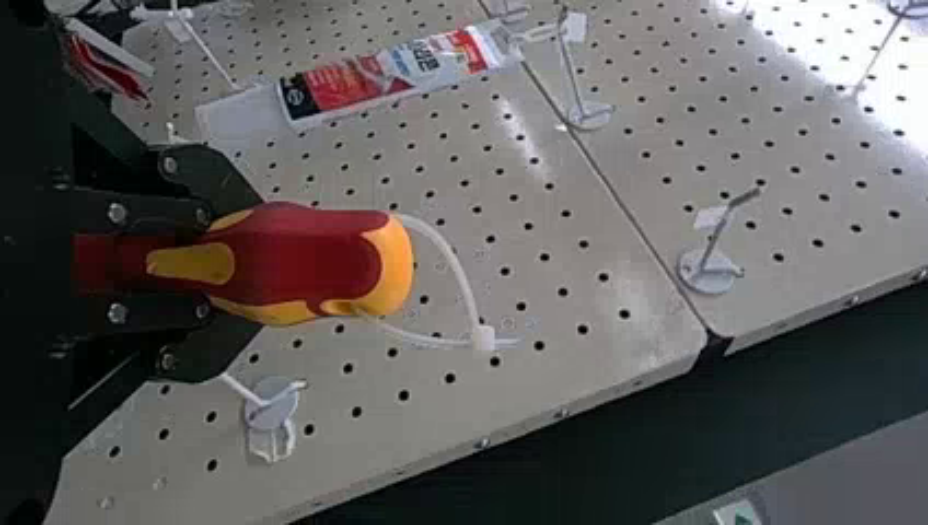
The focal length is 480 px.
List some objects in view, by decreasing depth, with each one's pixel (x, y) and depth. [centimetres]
- metal pegboard hook: [572, 27]; 32.4 cm
- metal pegboard hook: [708, 270]; 30.3 cm
- metal pegboard hook: [272, 403]; 28.3 cm

